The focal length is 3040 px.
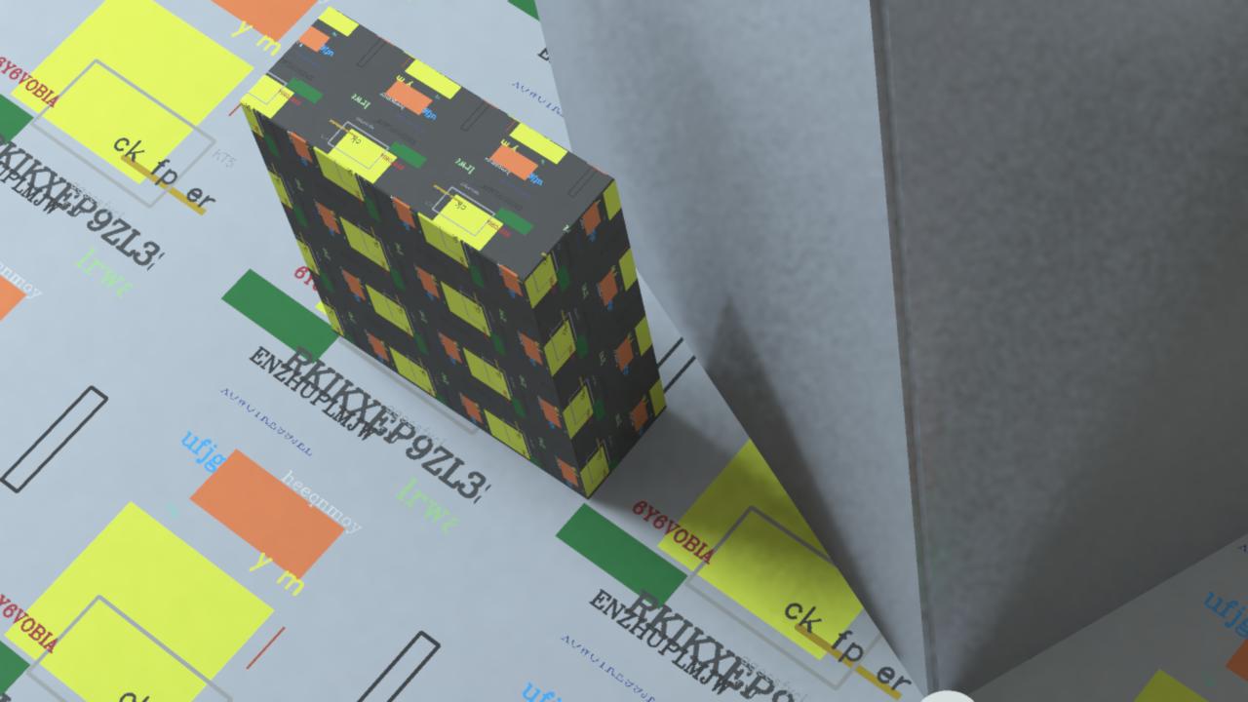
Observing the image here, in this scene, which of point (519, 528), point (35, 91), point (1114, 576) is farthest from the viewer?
point (35, 91)

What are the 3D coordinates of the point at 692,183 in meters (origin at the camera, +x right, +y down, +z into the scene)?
(0.031, -0.075, 1.355)

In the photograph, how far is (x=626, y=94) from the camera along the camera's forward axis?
1.390m

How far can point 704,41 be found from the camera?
119.6cm

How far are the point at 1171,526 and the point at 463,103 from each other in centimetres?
38.5

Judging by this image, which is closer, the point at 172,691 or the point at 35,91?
the point at 172,691

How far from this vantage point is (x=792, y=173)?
1.172m

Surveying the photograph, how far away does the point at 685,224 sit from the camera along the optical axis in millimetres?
1416

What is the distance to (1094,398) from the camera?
1268 mm

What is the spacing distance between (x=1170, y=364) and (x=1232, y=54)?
215 millimetres

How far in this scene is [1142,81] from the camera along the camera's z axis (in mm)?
1079

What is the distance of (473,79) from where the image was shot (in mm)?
1671

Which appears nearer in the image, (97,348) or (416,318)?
(416,318)

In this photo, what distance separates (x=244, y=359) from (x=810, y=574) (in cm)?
32.7

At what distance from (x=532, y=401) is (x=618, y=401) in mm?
52

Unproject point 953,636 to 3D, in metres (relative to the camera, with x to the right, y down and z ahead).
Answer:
(0.151, 0.131, 1.392)

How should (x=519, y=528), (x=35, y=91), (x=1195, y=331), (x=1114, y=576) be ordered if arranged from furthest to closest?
(x=35, y=91) > (x=519, y=528) > (x=1114, y=576) > (x=1195, y=331)

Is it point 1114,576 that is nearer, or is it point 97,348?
point 1114,576

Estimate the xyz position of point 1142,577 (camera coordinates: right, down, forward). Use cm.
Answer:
(24.9, 10.9, 145.7)

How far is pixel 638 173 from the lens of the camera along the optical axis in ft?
4.791

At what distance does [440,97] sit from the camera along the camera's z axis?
1.399 m

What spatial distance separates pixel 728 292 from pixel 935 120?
0.384m

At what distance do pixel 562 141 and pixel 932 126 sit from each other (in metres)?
0.631
